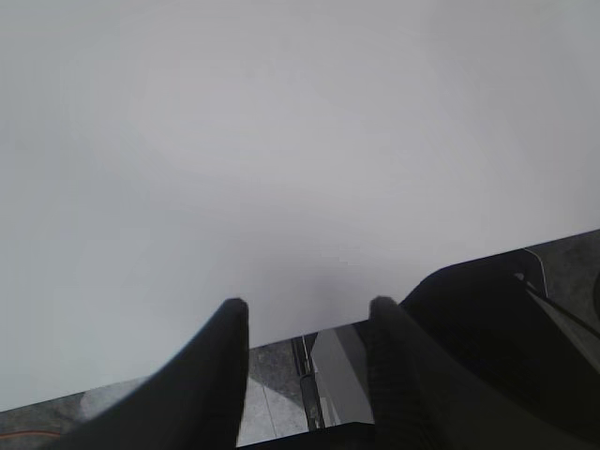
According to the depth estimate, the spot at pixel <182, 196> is 12 in from the camera.
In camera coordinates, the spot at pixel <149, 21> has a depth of 12 in.
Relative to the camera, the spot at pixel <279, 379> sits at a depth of 44 in.
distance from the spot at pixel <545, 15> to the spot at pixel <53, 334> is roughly 16 in
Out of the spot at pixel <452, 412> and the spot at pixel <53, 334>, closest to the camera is the spot at pixel <452, 412>.
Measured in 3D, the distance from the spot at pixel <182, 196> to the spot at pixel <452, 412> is 11 in.
